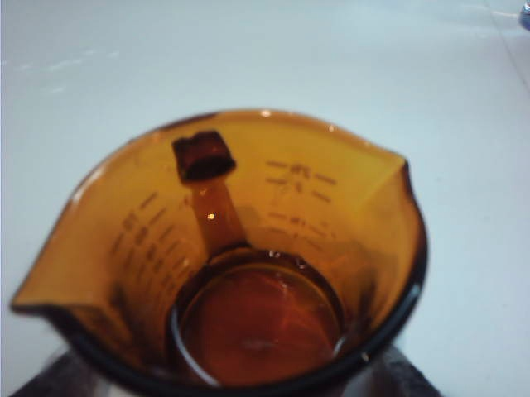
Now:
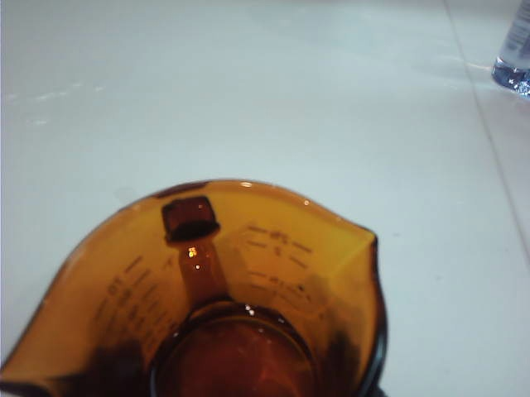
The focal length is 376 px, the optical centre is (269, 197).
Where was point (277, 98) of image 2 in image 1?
[295, 54]
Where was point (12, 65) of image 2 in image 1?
[21, 38]
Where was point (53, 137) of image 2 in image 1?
[68, 103]
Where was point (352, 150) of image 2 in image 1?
[377, 100]
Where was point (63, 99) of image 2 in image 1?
[75, 67]
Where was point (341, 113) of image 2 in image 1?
[363, 66]
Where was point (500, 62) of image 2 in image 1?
[528, 8]
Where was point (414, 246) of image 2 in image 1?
[451, 191]
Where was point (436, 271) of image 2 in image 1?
[476, 214]
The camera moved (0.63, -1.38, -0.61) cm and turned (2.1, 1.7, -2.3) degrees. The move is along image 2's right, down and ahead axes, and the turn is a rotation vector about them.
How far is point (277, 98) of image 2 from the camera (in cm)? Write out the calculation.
In image 1: (295, 54)
Lens distortion: small
Without the rotation = (295, 54) rotated by (-2.1, -1.7, 2.3) degrees = (289, 71)
Parallax in y = 71 - 98 = -27 px
Pixels from centre = 71 - 197 = -126 px
Depth = (focal length · move down - pixels from centre · move ahead) / parallax = (376 · (-1.38) - (-126) · (-0.61)) / (-27) = (-518.88 - 76.86) / (-27) = -595.74 / (-27) = 22.1 cm
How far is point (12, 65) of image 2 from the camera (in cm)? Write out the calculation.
In image 1: (21, 38)
Lens distortion: small
Without the rotation = (21, 38) rotated by (-2.1, -1.7, 2.3) degrees = (15, 41)
Parallax in y = 41 - 65 = -24 px
Pixels from centre = 41 - 197 = -156 px
Depth = (focal length · move down - pixels from centre · move ahead) / parallax = (376 · (-1.38) - (-156) · (-0.61)) / (-24) = (-518.88 - 95.16) / (-24) = -614.04 / (-24) = 25.6 cm
